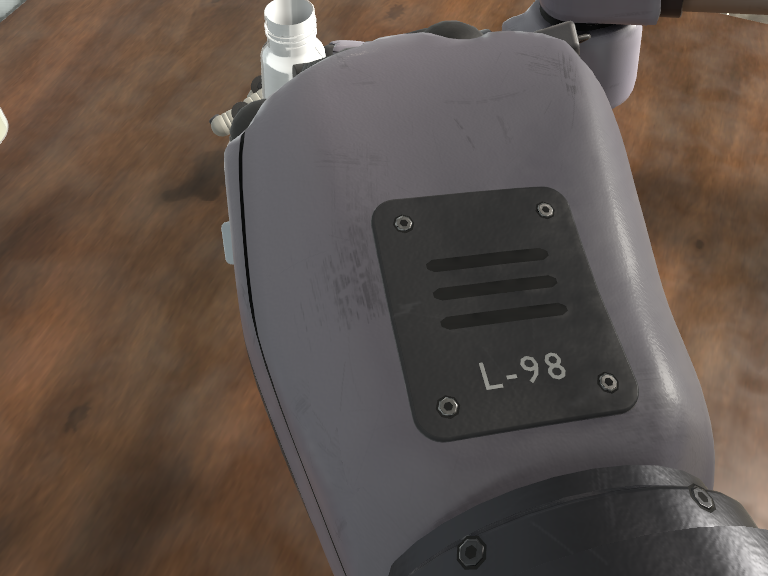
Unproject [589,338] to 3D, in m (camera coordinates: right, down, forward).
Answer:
(0.031, 0.008, 0.107)

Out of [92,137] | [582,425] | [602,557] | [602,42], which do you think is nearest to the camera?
[602,557]

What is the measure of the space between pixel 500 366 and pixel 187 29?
63.4 centimetres

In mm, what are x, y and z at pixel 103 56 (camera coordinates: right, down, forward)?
(-247, -204, 627)

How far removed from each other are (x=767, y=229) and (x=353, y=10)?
0.409m

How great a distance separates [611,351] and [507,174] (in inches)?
1.37

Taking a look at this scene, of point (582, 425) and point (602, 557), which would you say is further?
point (582, 425)

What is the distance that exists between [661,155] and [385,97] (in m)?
0.499

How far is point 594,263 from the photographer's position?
0.116m

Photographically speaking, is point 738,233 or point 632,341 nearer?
point 632,341

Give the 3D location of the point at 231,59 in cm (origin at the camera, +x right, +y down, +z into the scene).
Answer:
(-13.5, -20.2, 62.7)

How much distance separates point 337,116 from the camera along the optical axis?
12.2cm

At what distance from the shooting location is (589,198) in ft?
0.400

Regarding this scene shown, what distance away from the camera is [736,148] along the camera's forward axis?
0.573 m

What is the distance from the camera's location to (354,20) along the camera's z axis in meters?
0.664

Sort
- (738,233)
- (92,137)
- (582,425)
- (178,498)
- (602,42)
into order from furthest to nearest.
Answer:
(92,137) > (738,233) > (602,42) > (178,498) > (582,425)

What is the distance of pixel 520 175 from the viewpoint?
12.1cm

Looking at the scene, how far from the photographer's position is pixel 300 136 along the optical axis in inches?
4.77

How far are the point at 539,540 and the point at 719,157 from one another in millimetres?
560

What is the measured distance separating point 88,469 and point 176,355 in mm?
85

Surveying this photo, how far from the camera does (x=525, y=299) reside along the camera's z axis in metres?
0.109

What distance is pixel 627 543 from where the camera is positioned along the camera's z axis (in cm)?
7.9

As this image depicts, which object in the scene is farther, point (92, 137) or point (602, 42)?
point (92, 137)
